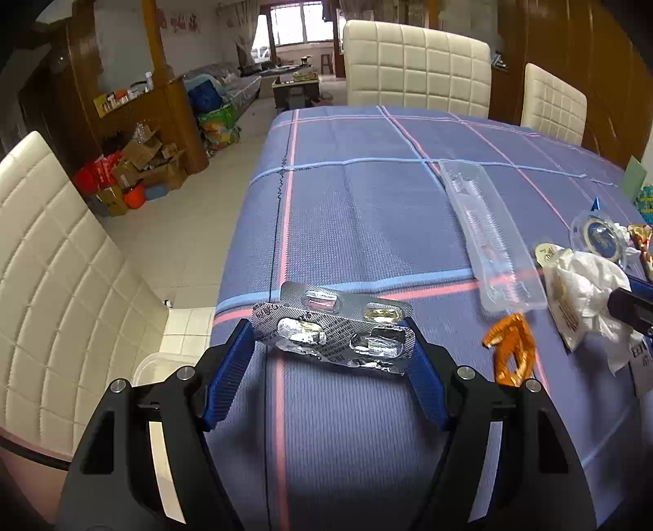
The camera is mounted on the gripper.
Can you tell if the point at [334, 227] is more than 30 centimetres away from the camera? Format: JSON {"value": false}
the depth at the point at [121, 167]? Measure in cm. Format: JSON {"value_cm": 140.9}
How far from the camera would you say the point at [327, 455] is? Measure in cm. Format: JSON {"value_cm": 9.6}
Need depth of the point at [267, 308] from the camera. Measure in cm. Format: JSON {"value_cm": 11.0}
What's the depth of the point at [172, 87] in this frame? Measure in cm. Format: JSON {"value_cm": 130.8}
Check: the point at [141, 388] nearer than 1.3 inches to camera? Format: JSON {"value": false}
